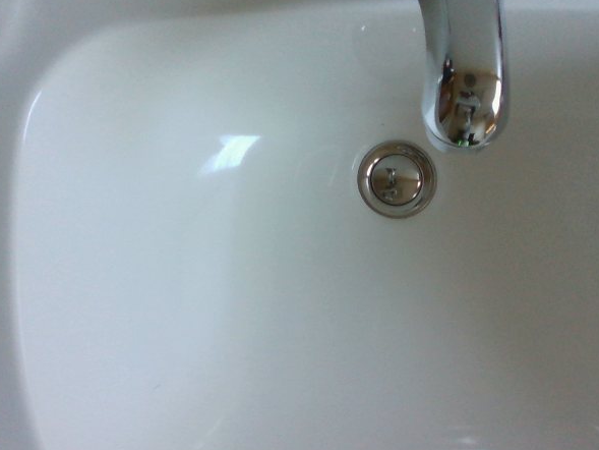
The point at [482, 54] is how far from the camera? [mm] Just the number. 243
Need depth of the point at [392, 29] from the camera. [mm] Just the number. 309
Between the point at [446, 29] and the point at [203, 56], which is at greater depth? point at [203, 56]
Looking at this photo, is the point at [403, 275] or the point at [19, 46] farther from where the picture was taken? point at [403, 275]
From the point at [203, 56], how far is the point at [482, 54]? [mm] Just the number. 140
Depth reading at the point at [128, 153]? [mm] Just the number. 322
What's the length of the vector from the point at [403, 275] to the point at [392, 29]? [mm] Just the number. 134
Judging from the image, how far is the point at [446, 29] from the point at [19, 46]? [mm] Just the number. 204
